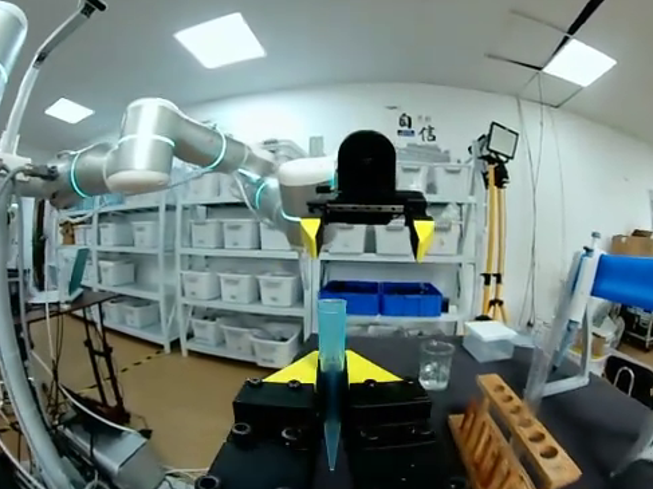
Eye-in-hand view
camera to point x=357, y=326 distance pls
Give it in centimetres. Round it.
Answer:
Roughly 226 centimetres.
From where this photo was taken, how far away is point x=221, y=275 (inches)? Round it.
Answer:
Roughly 83 inches.
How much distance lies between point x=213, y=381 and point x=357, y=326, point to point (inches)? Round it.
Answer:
Roughly 48 inches.
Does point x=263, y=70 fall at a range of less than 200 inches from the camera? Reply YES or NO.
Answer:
YES.
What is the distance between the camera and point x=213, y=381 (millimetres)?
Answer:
Roughly 1785 millimetres.
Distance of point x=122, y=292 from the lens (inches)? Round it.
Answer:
Roughly 89 inches.
